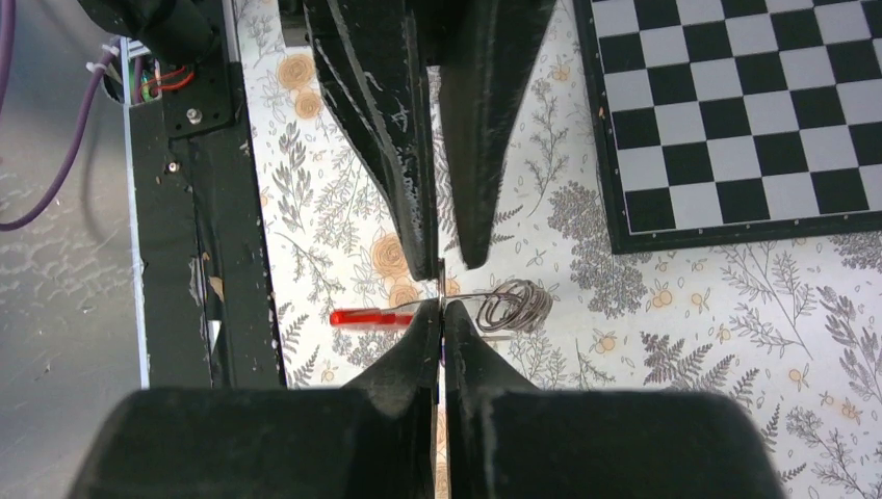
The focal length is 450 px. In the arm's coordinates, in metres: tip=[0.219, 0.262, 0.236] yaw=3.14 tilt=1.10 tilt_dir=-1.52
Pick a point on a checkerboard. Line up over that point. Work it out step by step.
Checkerboard: pixel (736, 82)
Going straight down, the gripper lands at: (478, 337)
Gap right in the image ≈ 0.221 m
Gap up in the image ≈ 0.203 m
Image right, in the arm's axes = (cos(yaw), sin(yaw)) = (cos(3.14), sin(3.14)) = (-1.000, 0.002)
Image up, in the arm's axes = (-sin(yaw), cos(yaw)) = (-0.002, -1.000)
Move = gap right × image right + gap up × image up = 0.221 × (-1.000, 0.002) + 0.203 × (-0.002, -1.000) = (-0.221, -0.203) m
Target = tip + move = (0.219, 0.262) + (-0.221, -0.203) = (-0.002, 0.059) m
Distance to move = √((-0.221)² + (-0.203)²) = 0.300 m
Already lined up (within 0.02 m)? 0.300 ≥ 0.02, so no
